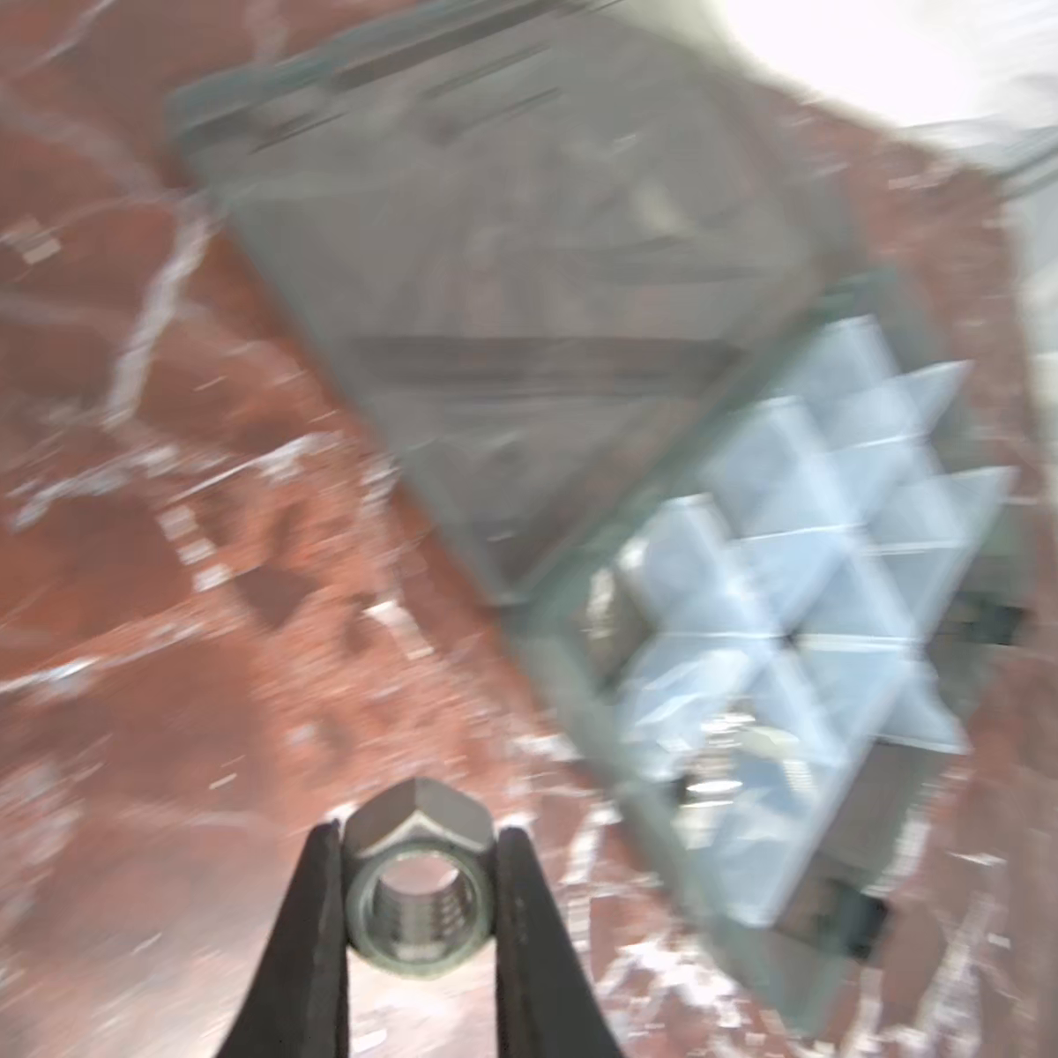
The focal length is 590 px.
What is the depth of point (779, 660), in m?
0.23
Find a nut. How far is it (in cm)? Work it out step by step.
Pixel: (423, 931)
Opposite edges: (419, 778), (419, 976)
Size in pixels = 976 - 778 = 198 px
Physical size ≈ 2.5 cm
Depth = focal length · physical size / size in pixels = 590 · 2.5 / 198 = 7.4 cm
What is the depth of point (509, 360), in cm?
25.7
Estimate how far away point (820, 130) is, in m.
0.39
